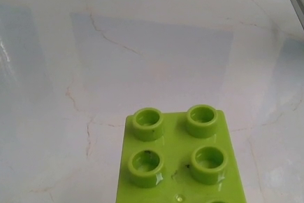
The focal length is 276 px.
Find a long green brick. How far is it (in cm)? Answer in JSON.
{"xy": [181, 161], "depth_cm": 8.2}
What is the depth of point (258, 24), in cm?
40.3
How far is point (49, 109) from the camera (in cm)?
24.5
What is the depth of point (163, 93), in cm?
26.9
